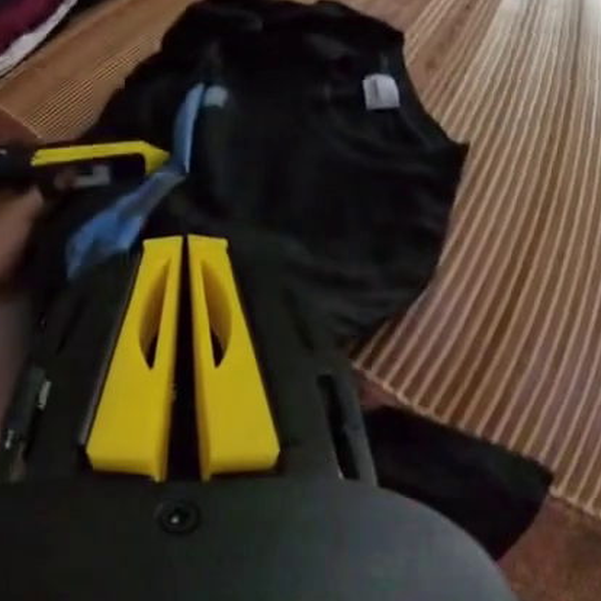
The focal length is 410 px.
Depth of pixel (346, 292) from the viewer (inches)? 11.2 in
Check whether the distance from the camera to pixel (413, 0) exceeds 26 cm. Yes
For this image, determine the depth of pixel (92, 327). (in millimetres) 79 mm
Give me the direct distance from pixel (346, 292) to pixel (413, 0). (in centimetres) 46.6 cm
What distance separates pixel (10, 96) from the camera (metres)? 0.522 m
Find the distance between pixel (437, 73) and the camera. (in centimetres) 40.1 cm
